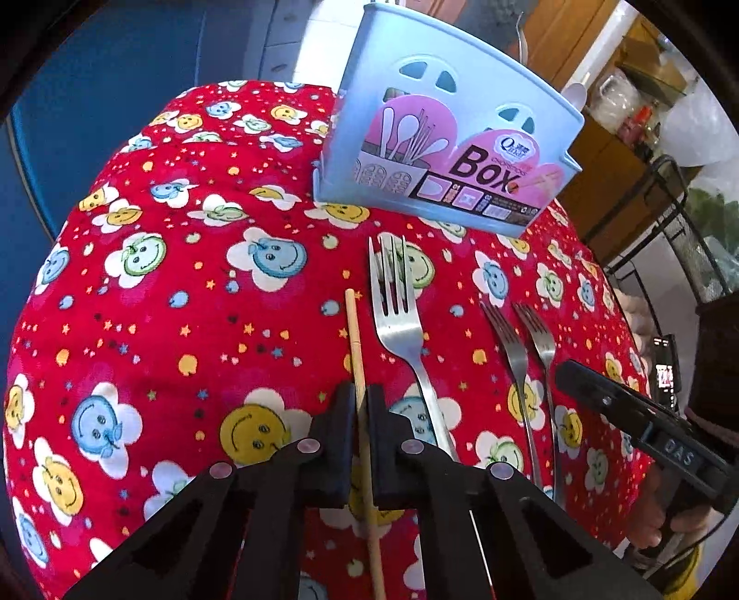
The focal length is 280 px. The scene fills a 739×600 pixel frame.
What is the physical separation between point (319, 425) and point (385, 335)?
6.4 cm

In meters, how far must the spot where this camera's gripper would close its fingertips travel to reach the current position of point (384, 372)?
0.013

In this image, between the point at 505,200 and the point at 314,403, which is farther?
the point at 505,200

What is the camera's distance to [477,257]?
0.610 ft

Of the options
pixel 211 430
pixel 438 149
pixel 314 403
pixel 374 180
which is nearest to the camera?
pixel 211 430

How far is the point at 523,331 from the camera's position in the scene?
0.578ft

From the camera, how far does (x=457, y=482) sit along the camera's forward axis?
6.2 cm

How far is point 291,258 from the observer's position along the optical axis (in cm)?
13.7

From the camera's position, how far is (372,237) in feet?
0.520

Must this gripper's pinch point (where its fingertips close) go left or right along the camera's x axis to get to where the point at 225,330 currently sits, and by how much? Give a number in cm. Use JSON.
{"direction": "left", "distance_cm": 6.1}

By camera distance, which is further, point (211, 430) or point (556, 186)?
point (556, 186)

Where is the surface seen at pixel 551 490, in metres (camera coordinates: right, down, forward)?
(0.117, 0.109, 0.124)

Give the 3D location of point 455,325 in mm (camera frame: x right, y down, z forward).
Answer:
(53, 5, 158)

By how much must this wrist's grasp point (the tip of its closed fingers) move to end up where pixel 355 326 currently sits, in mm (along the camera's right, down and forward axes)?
(-4, -30, 7)

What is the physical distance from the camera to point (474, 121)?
0.123m

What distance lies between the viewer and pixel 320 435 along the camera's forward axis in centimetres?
8.6

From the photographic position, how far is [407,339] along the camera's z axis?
145mm

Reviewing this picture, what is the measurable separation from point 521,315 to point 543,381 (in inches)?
1.98

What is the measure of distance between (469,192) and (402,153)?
0.058 metres

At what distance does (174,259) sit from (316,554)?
14.9 centimetres

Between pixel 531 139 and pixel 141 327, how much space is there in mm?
240

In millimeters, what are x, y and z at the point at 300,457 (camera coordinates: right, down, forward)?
(-18, 41, 74)

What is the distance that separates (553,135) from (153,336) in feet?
0.827

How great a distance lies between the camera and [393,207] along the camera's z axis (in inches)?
7.11

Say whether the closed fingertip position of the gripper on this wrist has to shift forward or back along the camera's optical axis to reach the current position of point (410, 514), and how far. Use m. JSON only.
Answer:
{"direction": "back", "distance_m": 0.029}

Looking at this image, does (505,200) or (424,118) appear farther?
(505,200)

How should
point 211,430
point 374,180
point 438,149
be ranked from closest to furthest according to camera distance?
point 211,430 → point 438,149 → point 374,180
